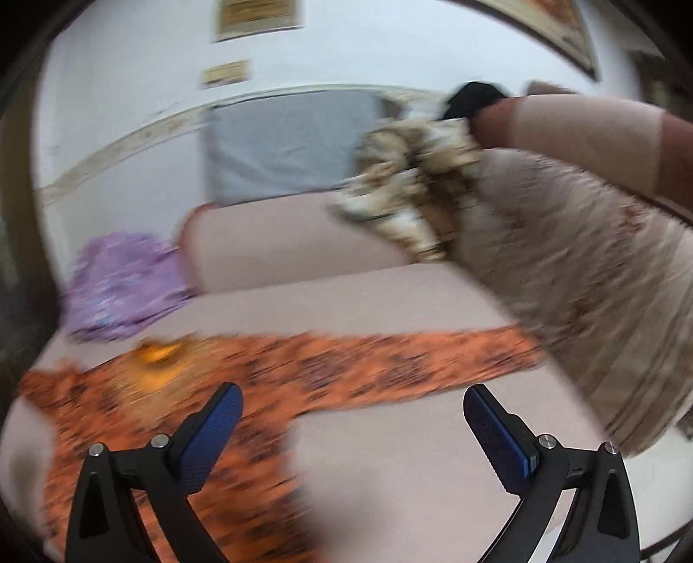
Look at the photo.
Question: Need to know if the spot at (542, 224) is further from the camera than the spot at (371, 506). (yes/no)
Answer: Yes

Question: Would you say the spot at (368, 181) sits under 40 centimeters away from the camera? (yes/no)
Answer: No

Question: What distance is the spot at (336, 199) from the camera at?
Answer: Approx. 70.8 centimeters

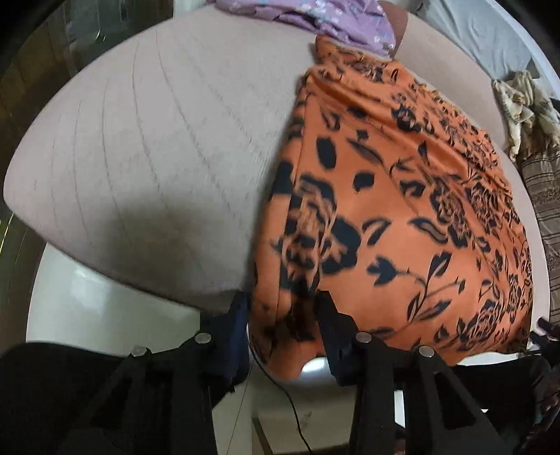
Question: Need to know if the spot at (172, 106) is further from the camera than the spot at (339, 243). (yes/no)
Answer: Yes

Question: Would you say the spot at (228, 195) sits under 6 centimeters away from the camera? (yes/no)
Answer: No

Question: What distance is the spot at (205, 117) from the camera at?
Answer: Approx. 14.6 centimeters

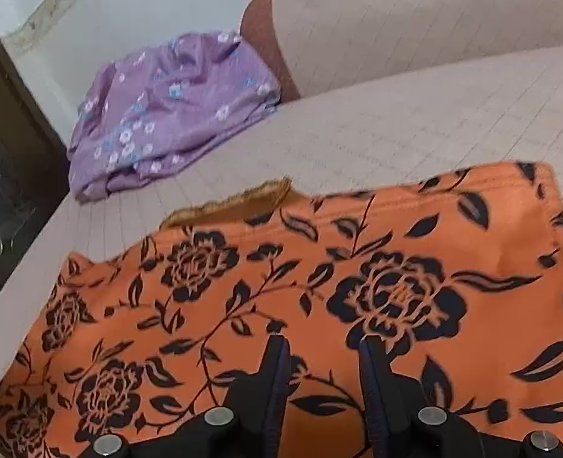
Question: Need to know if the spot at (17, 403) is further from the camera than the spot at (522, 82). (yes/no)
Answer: No

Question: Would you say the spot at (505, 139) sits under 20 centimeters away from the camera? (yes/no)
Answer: No

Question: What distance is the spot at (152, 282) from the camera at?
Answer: Approx. 30.7 centimeters

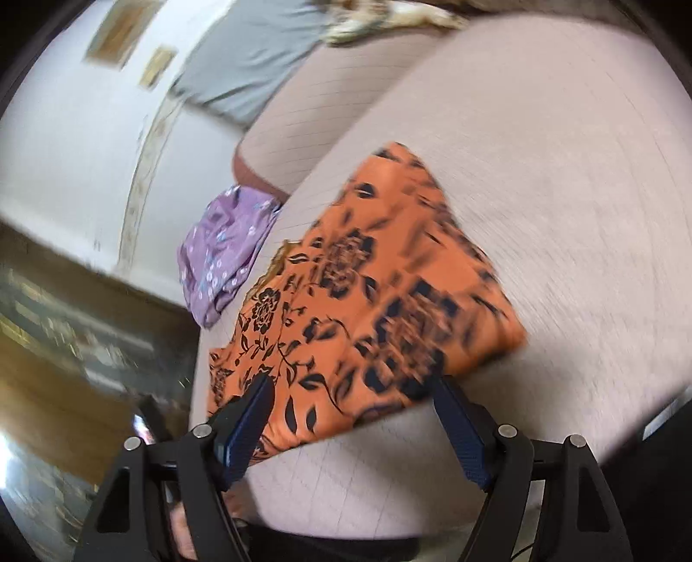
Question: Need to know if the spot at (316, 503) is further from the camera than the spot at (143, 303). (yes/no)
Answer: No

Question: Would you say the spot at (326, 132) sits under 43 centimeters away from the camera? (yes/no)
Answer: No

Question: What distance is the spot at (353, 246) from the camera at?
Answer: Approx. 24.4 centimeters

